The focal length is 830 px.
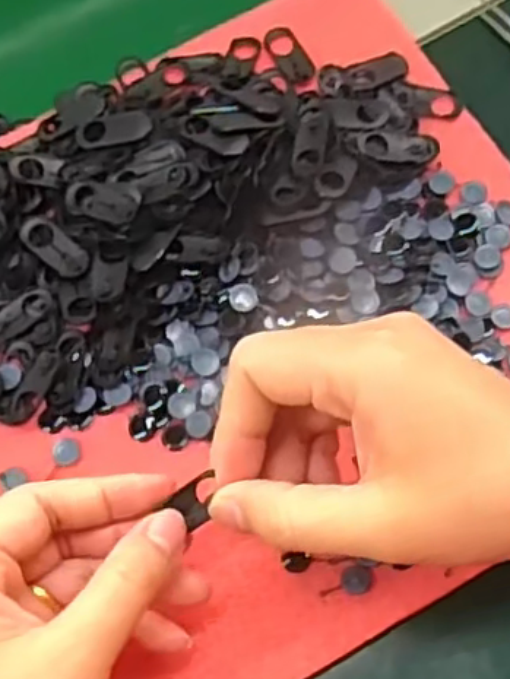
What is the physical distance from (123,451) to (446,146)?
0.188 m

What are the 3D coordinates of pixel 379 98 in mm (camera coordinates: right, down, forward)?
(54, -101, 373)

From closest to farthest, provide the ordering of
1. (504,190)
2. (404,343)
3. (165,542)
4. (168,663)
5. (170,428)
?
(404,343)
(165,542)
(168,663)
(170,428)
(504,190)

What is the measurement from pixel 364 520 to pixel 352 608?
7.6 cm

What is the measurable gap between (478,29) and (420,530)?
264mm

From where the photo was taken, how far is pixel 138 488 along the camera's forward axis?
0.905 feet

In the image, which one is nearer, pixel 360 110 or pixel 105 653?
pixel 105 653

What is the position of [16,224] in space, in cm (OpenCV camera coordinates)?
(-9.4, -4.4, 35.2)

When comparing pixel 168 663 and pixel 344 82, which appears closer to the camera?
pixel 168 663

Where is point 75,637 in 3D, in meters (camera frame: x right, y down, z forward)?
(-0.051, 0.084, 0.229)

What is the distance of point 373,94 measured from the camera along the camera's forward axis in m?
0.374

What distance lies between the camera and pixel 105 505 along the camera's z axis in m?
0.273

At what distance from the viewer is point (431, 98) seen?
1.245ft

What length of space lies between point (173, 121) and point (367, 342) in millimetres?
171

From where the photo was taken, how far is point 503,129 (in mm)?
375

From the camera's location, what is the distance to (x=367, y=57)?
1.267 feet

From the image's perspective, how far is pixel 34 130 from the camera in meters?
0.384

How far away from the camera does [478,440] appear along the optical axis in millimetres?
226

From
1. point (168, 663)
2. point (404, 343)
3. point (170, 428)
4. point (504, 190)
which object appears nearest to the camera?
point (404, 343)

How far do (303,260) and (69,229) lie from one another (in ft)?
0.309

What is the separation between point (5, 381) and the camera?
334mm

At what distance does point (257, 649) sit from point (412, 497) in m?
0.100
